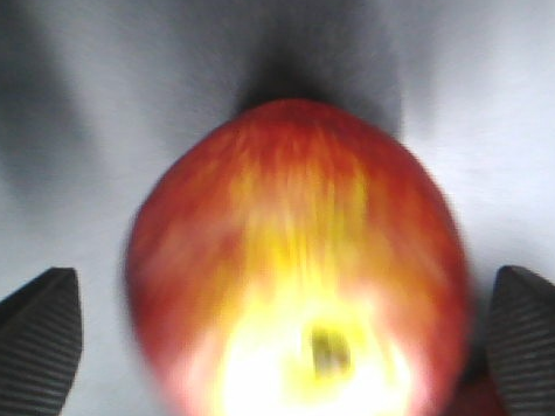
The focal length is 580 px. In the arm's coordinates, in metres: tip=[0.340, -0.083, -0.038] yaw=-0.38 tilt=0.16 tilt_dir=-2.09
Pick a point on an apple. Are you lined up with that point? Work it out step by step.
Apple: at (300, 255)
Going straight down, the gripper lands at: (287, 312)
Error right in the picture ≈ 0.002 m
Error up in the picture ≈ 0.027 m
Picture right, in the arm's axes = (cos(yaw), sin(yaw)) = (cos(-0.38), sin(-0.38)) = (0.929, -0.371)
Picture up, in the arm's axes = (-sin(yaw), cos(yaw)) = (0.371, 0.929)
Move = error right × picture right + error up × picture up = 0.002 × (0.929, -0.371) + 0.027 × (0.371, 0.929) = (0.012, 0.024) m
Goal = tip + move = (0.340, -0.083) + (0.012, 0.024) = (0.352, -0.059) m
Distance to move = √(0.012² + 0.024²) = 0.027 m
Lined up (within 0.02 m)? 0.027 ≥ 0.02, so no
